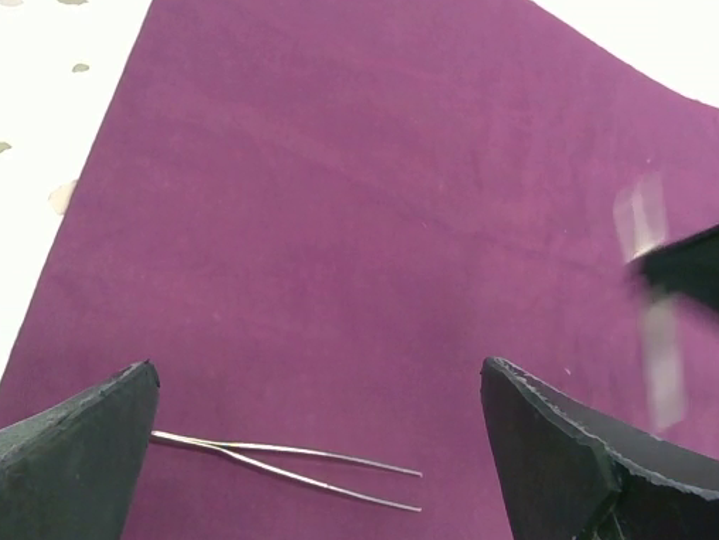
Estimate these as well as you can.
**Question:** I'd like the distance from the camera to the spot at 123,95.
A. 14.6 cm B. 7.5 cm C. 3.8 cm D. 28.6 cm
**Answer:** D

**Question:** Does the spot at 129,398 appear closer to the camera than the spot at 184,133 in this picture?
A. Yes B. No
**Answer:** A

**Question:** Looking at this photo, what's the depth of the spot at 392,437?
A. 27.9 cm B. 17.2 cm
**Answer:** A

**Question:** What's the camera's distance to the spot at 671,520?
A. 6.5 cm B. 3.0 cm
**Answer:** A

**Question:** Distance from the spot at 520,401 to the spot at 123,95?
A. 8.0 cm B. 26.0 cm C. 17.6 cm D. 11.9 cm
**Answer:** B

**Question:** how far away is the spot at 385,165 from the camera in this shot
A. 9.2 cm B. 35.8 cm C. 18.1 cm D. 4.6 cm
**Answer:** B

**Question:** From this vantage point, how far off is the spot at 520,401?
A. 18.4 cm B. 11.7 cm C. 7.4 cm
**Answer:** B

